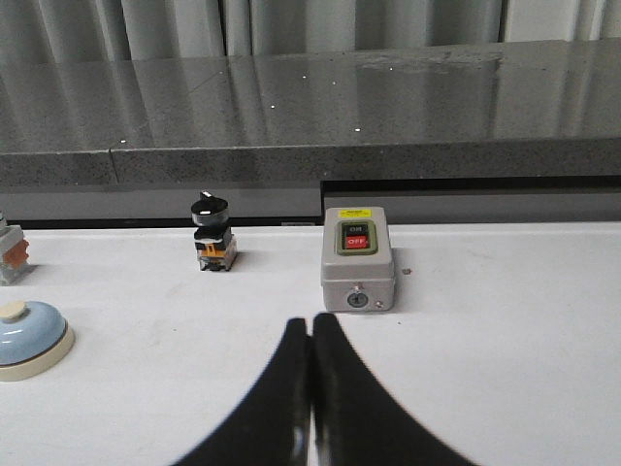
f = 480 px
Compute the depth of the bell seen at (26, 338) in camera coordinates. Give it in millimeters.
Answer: 350
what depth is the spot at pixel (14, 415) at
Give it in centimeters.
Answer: 32.4
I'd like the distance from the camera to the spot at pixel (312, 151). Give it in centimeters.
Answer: 48.7
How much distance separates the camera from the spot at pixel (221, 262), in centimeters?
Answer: 45.9
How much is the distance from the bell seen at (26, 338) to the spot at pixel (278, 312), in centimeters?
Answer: 18.9
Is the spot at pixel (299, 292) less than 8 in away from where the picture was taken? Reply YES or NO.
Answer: NO.
